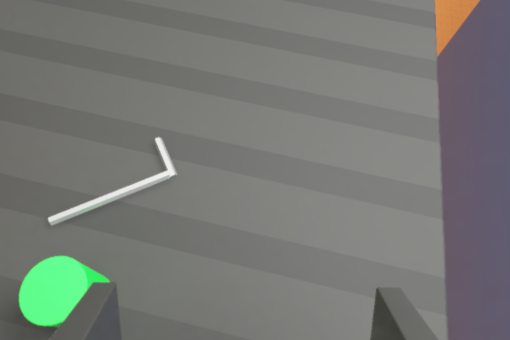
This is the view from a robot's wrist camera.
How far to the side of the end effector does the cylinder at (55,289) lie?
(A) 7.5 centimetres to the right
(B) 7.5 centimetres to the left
(B)
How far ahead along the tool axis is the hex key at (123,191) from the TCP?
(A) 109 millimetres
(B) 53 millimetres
(A)
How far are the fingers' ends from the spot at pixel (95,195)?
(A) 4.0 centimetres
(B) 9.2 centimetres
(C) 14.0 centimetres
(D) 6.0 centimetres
(C)
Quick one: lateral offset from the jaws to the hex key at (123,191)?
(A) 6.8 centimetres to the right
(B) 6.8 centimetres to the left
(B)
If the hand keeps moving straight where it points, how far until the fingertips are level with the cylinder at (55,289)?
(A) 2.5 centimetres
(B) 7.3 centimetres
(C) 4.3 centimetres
(C)
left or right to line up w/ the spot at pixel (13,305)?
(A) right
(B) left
(B)
